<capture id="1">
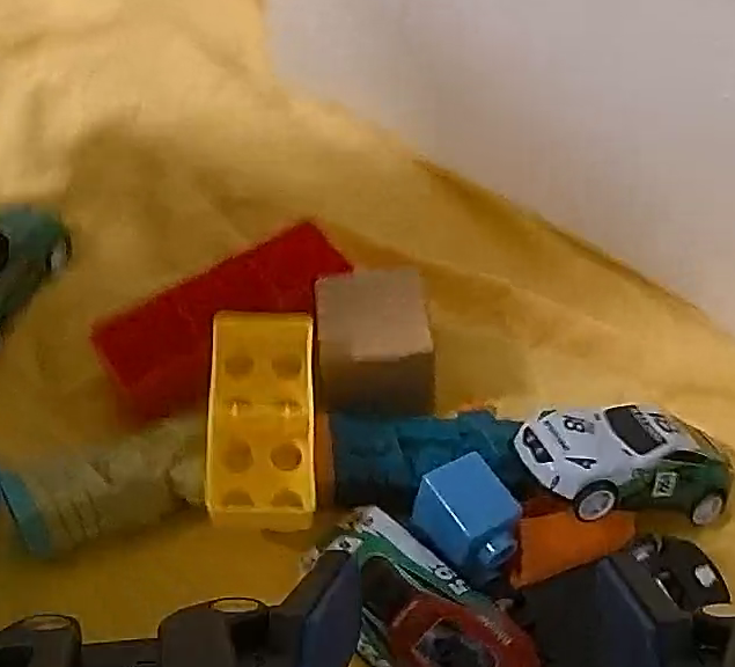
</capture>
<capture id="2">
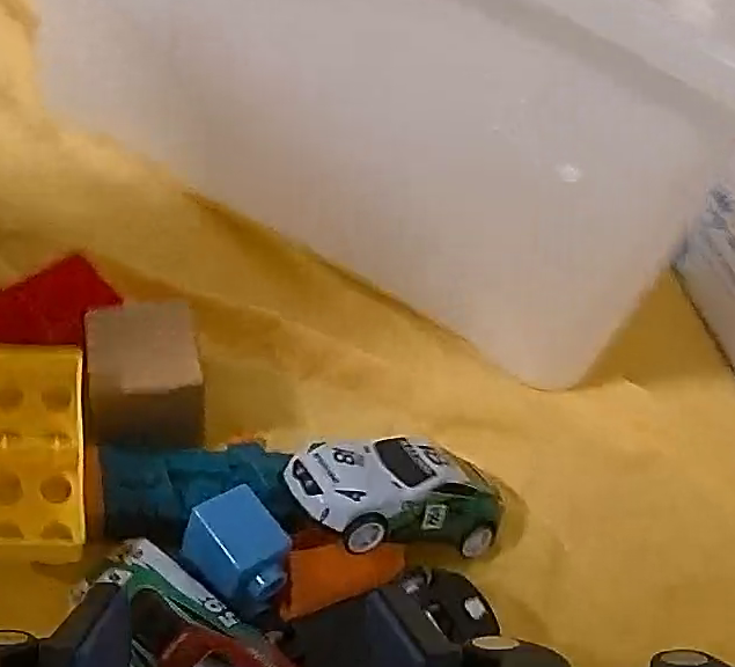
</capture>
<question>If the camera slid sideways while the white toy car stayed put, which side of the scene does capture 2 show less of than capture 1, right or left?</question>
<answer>left</answer>
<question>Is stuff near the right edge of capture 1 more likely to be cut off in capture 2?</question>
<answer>no</answer>
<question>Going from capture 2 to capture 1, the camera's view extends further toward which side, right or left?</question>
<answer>left</answer>
